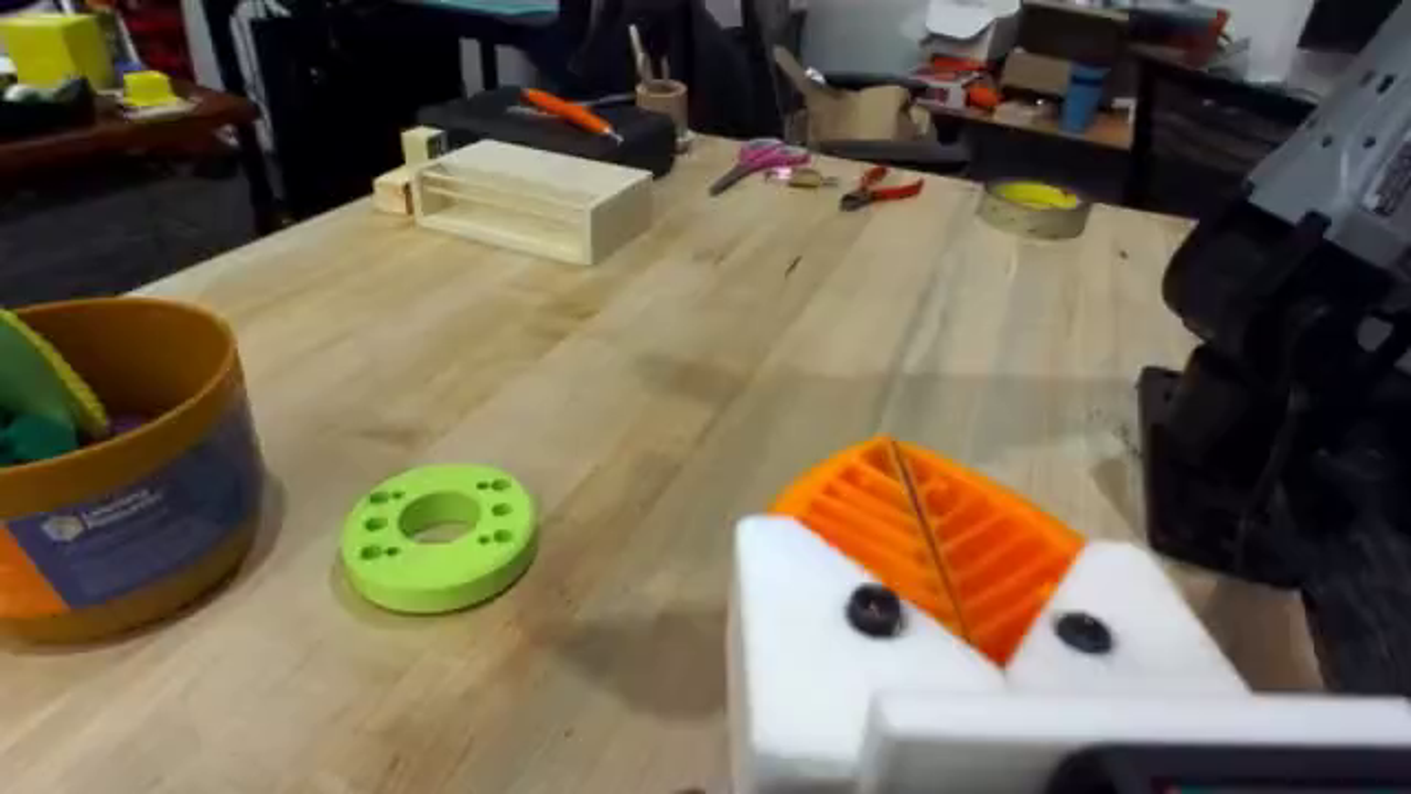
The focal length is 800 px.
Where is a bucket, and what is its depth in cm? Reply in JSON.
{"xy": [111, 486], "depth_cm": 29.5}
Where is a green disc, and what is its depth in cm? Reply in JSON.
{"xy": [442, 532], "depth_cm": 39.3}
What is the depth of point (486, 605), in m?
0.36
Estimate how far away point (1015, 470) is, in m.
0.47
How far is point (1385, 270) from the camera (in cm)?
34.0
